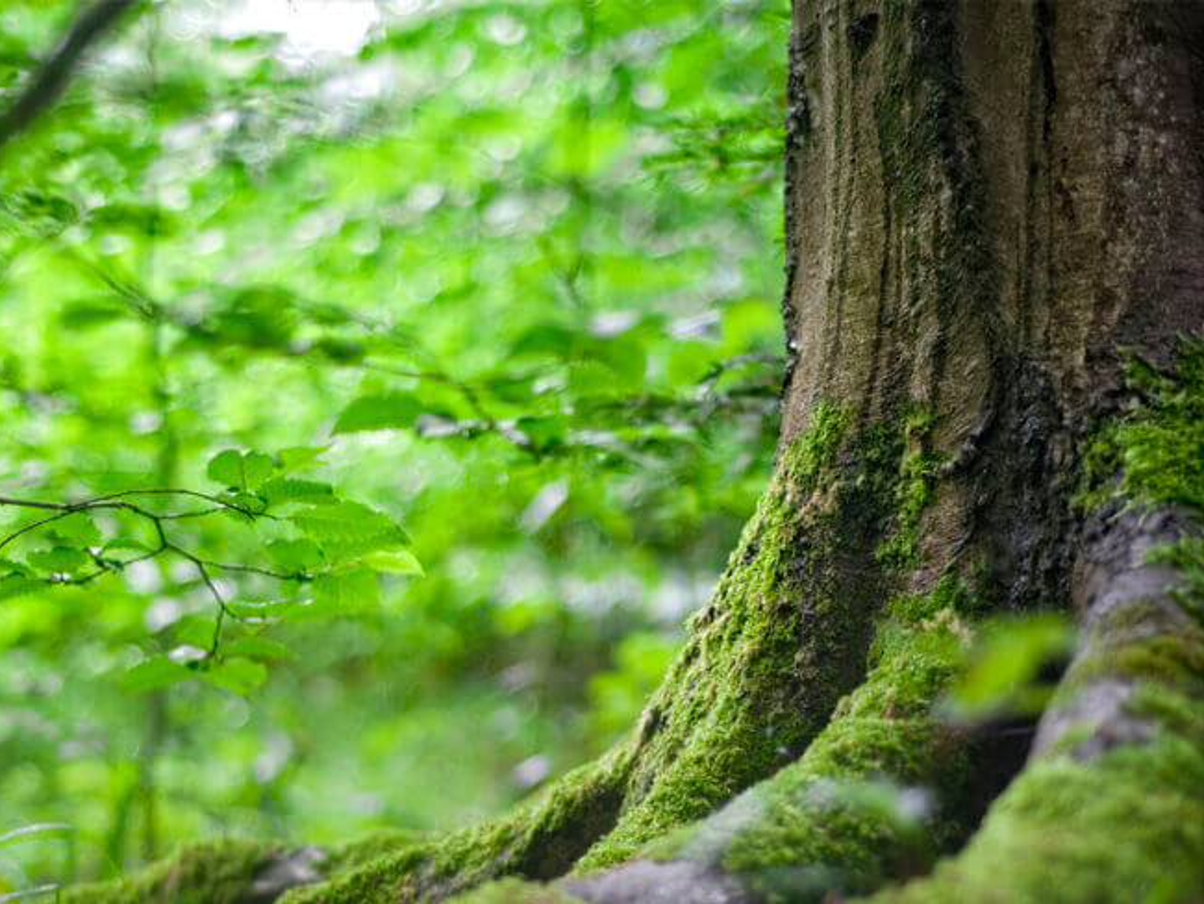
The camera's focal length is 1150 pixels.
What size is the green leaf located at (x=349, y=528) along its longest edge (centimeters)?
6.5 centimetres
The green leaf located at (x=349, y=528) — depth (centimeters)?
64.4 centimetres
